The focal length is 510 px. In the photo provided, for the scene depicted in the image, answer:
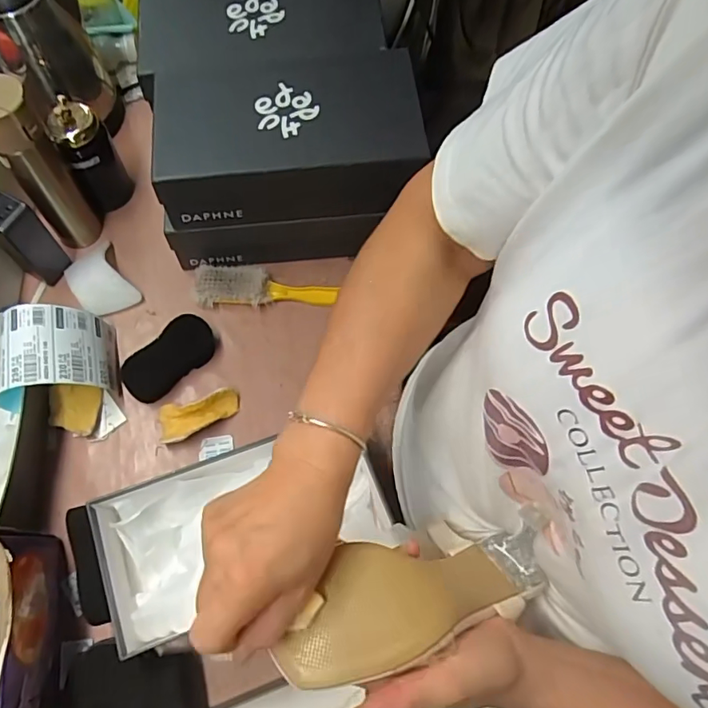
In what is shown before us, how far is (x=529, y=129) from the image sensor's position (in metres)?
0.275

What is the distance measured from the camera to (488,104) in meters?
0.334

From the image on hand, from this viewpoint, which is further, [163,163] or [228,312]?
[228,312]

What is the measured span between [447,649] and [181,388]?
1.500ft

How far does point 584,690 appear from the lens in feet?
1.048

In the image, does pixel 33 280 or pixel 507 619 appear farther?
pixel 33 280

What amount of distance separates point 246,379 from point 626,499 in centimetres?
48.2

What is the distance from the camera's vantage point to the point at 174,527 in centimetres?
52.9

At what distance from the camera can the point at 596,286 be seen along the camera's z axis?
243 mm

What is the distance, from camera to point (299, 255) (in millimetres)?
709

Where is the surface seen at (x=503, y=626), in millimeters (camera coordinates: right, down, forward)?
(89, 172, 333)

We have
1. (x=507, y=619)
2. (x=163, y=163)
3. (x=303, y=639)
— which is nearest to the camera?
(x=303, y=639)

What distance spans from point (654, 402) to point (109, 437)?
22.57 inches

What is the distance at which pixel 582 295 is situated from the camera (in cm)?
24.8

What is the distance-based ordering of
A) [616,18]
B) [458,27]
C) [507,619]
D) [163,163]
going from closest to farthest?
[616,18]
[507,619]
[163,163]
[458,27]

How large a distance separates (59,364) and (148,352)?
4.34 inches

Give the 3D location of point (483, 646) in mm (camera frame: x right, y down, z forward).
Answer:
(72, 171, 308)

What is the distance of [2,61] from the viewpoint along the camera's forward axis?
25.01 inches

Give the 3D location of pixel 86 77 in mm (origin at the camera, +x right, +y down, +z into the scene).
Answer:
(-397, -405, 708)

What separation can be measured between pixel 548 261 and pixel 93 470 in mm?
556

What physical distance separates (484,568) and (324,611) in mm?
126

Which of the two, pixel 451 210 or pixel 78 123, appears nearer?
pixel 451 210

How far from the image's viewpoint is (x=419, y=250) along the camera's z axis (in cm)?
35.1
